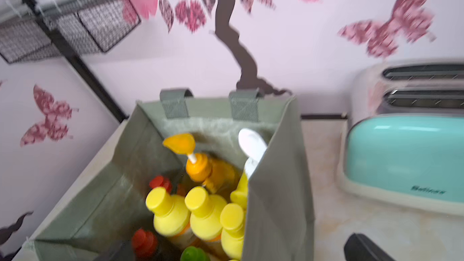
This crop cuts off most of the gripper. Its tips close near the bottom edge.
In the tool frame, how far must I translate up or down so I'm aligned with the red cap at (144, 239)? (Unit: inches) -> Down 7.3in
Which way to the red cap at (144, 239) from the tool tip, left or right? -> Left
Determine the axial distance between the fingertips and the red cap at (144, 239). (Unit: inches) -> 5.8in
